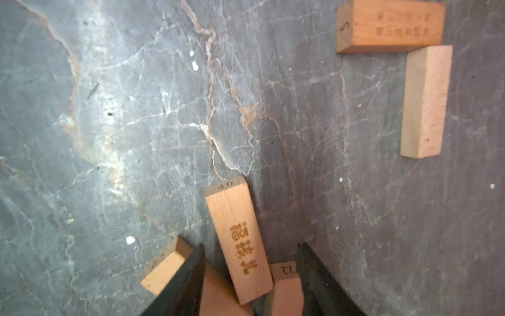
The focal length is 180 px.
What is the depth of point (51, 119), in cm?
8.6
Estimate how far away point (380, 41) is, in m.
0.112
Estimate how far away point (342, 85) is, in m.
0.126
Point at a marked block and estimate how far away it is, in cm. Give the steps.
Pixel: (227, 196)
Edge pixels: (223, 182), (259, 296)
Span in pixels = sqrt((259 - 223)**2 + (296 - 182)**2) = 120 px
Actual span ~ 7.4 cm
Distance = focal length * actual span / span in pixels = 180 * 7.4 / 120 = 11.1 cm
